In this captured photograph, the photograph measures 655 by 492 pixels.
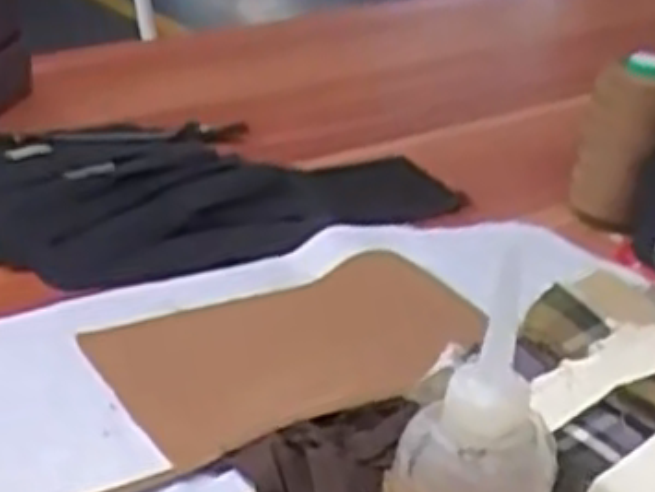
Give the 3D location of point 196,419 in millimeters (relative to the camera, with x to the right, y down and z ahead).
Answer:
(-75, 99, 691)

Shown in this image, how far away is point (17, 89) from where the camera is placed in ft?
3.039

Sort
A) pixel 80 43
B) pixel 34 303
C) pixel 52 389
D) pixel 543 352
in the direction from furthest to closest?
1. pixel 80 43
2. pixel 34 303
3. pixel 52 389
4. pixel 543 352

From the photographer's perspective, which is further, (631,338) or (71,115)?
(71,115)

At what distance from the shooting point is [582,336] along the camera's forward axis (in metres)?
0.523

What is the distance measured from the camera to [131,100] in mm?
962

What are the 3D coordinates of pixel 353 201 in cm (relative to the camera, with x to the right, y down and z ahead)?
(1.8, -3.0, 83.3)

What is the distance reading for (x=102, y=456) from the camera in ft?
1.866

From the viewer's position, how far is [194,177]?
2.710 ft

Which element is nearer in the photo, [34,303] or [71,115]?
[34,303]

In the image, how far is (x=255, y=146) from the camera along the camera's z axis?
915mm

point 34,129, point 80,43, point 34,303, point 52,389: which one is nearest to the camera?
point 52,389

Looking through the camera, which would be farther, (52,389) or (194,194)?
(194,194)

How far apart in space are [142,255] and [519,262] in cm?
24.2

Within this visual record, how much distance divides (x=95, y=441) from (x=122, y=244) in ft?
0.692

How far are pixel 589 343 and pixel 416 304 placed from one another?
0.229 metres

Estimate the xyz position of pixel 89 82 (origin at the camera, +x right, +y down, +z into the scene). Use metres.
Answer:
(-0.191, -0.131, 0.973)

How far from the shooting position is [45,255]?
72.6 centimetres

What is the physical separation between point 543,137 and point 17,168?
42.1 cm

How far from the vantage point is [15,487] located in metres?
0.540

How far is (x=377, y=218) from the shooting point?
2.655 ft

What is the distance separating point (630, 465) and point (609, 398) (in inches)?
1.55

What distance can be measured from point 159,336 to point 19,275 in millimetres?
92
